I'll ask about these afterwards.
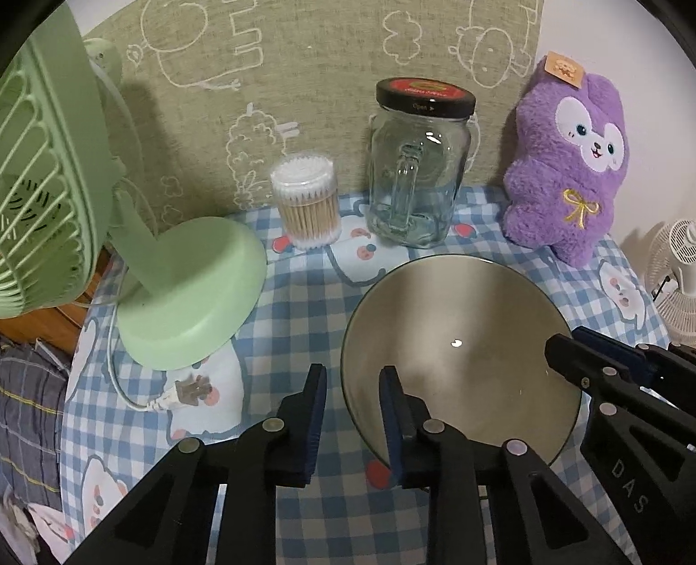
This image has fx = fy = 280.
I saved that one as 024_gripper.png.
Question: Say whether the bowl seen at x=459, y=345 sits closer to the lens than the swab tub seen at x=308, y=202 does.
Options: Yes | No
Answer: Yes

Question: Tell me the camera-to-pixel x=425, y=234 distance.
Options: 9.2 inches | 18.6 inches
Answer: 9.2 inches

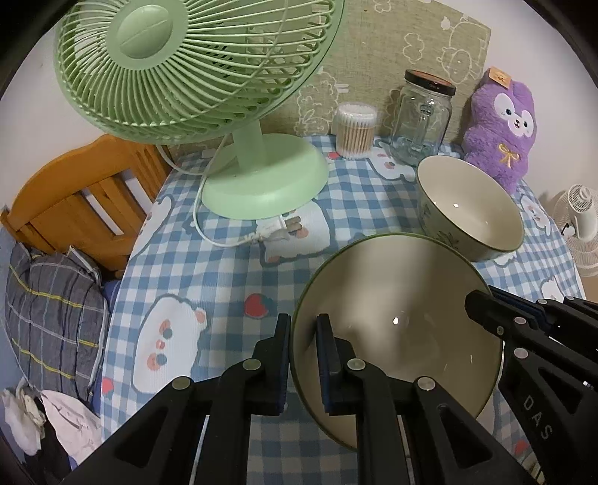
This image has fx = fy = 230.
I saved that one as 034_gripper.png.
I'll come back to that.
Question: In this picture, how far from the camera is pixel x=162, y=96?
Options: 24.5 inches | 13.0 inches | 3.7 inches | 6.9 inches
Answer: 3.7 inches

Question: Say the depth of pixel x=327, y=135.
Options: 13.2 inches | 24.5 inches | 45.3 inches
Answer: 13.2 inches

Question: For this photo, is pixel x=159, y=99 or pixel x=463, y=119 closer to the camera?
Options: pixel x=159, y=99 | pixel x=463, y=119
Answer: pixel x=159, y=99

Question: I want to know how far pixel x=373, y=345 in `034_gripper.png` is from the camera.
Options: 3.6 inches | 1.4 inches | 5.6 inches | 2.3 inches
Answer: 5.6 inches

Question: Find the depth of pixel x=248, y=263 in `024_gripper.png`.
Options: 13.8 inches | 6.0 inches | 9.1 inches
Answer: 9.1 inches

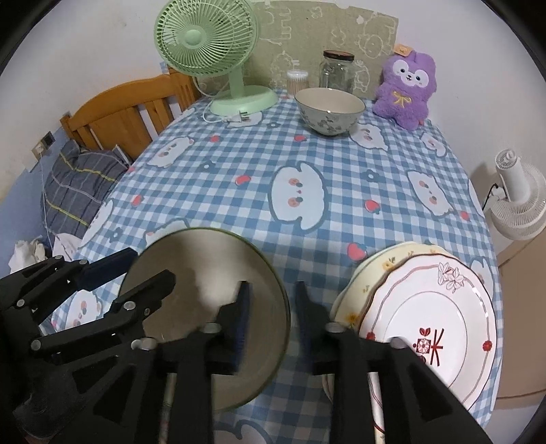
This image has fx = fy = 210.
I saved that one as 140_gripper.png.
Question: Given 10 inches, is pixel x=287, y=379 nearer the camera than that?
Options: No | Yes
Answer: Yes

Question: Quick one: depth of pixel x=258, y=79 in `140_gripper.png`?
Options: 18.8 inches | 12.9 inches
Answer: 18.8 inches

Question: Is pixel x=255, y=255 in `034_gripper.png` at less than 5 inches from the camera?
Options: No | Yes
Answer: No

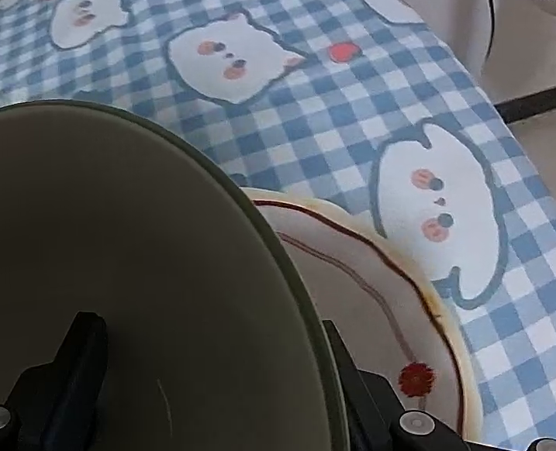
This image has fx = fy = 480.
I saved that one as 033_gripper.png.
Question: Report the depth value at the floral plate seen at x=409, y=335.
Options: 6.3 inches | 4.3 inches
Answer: 6.3 inches

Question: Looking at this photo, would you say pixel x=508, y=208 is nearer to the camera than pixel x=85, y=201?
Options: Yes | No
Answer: No

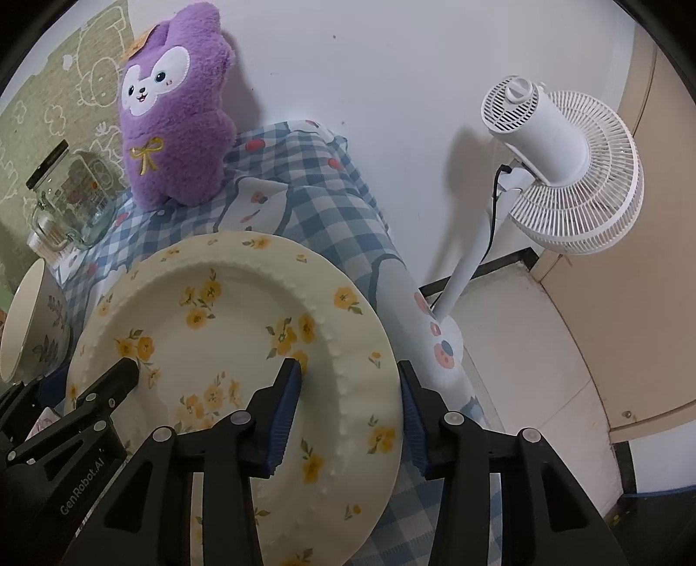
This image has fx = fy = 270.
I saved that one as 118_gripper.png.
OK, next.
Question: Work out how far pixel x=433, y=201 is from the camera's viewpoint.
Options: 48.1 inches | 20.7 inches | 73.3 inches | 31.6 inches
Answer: 20.7 inches

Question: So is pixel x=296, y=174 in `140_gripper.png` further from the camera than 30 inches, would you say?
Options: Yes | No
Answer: No

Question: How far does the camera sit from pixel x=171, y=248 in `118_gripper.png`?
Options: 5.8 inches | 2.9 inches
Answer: 5.8 inches

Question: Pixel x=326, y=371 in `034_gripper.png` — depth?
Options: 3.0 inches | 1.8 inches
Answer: 3.0 inches

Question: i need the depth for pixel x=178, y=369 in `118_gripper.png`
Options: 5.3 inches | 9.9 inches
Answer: 5.3 inches

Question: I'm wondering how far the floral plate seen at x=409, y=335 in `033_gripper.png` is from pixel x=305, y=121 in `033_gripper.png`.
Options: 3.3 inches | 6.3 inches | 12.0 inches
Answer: 6.3 inches

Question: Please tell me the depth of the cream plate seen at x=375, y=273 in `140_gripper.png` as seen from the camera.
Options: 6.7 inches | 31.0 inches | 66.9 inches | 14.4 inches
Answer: 6.7 inches

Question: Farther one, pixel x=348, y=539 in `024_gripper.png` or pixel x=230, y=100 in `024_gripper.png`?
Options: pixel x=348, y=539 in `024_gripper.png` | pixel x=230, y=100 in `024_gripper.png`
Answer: pixel x=230, y=100 in `024_gripper.png`

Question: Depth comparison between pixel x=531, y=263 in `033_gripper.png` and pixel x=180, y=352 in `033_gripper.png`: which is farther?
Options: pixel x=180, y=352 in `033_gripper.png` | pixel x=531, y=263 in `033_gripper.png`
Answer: pixel x=531, y=263 in `033_gripper.png`

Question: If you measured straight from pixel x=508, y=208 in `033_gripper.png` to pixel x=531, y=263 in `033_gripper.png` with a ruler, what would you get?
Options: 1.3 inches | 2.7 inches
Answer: 1.3 inches

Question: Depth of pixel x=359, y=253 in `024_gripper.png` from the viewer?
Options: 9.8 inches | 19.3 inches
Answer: 9.8 inches

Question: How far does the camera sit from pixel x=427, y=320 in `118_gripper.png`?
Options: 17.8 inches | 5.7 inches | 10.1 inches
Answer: 5.7 inches

